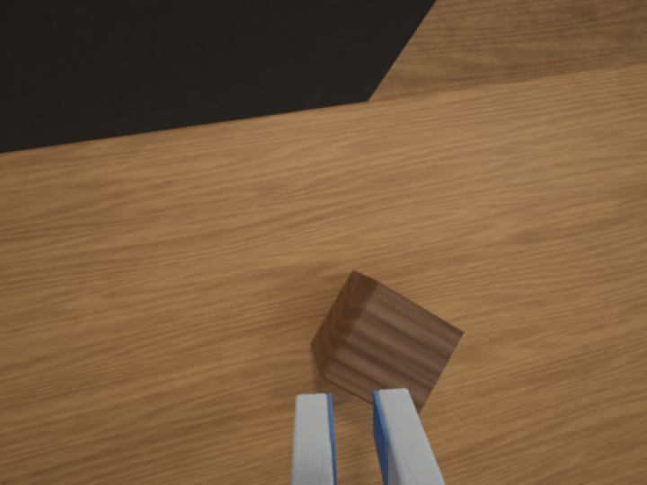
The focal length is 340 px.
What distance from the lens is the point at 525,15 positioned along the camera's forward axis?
107.1 centimetres

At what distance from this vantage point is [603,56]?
1112 mm

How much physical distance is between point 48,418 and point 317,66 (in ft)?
2.212

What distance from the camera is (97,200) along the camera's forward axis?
0.600 feet

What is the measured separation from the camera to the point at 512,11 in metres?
1.065

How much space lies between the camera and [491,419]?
218 mm

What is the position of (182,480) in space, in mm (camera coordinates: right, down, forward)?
(-80, 136, 192)

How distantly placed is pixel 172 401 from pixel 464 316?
0.594 feet

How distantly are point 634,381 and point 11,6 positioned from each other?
2.285 ft

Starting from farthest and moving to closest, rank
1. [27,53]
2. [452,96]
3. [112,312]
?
[27,53], [452,96], [112,312]

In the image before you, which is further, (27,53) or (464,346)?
(27,53)

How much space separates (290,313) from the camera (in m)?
0.199

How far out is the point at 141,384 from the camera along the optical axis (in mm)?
188

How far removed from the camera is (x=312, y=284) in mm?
200

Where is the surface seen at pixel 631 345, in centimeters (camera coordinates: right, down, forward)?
(21.1, 7.0, 23.1)

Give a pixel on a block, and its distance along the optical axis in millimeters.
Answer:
[382, 342], 154 millimeters

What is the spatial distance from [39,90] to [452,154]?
69.3 centimetres

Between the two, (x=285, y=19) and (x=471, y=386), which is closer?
(x=471, y=386)
